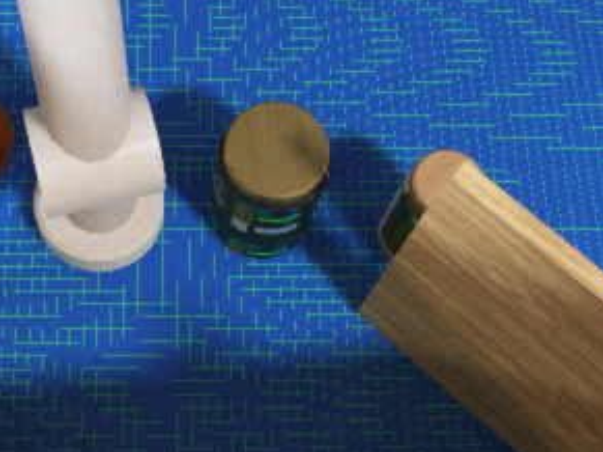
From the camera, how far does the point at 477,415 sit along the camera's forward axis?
88.3 centimetres

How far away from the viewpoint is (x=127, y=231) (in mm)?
865

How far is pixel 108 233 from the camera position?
2.828ft

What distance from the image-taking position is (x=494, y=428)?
87.7 centimetres

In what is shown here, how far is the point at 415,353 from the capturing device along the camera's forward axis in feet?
2.88

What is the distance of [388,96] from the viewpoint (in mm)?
975

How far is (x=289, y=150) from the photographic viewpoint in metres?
0.79

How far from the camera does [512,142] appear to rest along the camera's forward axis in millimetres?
976

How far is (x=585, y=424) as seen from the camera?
75.0 cm
